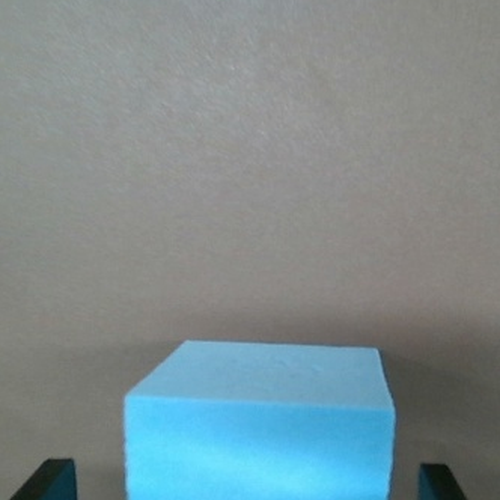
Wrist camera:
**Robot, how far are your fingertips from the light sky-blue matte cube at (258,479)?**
4 centimetres from the fingertips.

